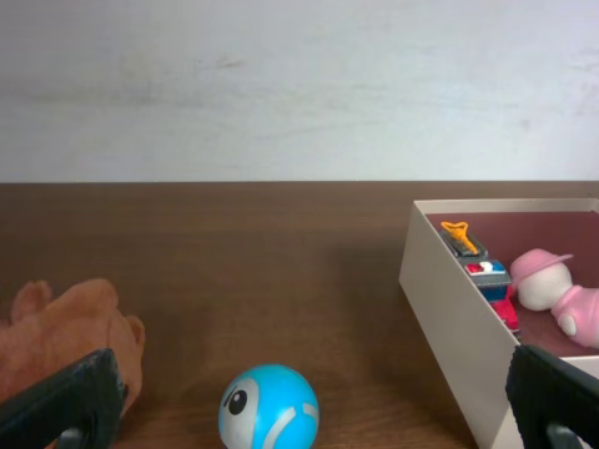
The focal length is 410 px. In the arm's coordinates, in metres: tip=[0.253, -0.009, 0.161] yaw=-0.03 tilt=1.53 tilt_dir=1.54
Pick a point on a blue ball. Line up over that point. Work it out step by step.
Blue ball: at (270, 403)
Going straight down, the gripper lands: below the picture
Error right in the picture: about -0.020 m
Error up in the picture: about 0.078 m
Picture right, in the arm's axes = (cos(yaw), sin(yaw)) = (cos(-0.03), sin(-0.03)) = (1.000, -0.030)
Picture up, in the arm's axes = (-sin(yaw), cos(yaw)) = (0.030, 1.000)
Move = error right * picture right + error up * picture up = -0.020 * (1.000, -0.030) + 0.078 * (0.030, 1.000) = (-0.018, 0.079) m
New position = tip + move = (0.253, -0.009) + (-0.018, 0.079) = (0.235, 0.070) m
Length of the move = sqrt((-0.018)^2 + 0.079^2) = 0.081 m
Lined up to begin with (within 0.02 m)? 0.081 >= 0.02, so no
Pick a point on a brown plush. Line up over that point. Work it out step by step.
Brown plush: at (0, 356)
Going straight down, the gripper lands: below the picture
Error right in the picture: about -0.172 m
Error up in the picture: about 0.092 m
Picture right, in the arm's axes = (cos(yaw), sin(yaw)) = (cos(-0.03), sin(-0.03)) = (1.000, -0.030)
Picture up, in the arm's axes = (-sin(yaw), cos(yaw)) = (0.030, 1.000)
Move = error right * picture right + error up * picture up = -0.172 * (1.000, -0.030) + 0.092 * (0.030, 1.000) = (-0.169, 0.097) m
New position = tip + move = (0.253, -0.009) + (-0.169, 0.097) = (0.084, 0.088) m
Length of the move = sqrt((-0.169)^2 + 0.097^2) = 0.195 m
Lined up to begin with (within 0.02 m)? 0.195 >= 0.02, so no
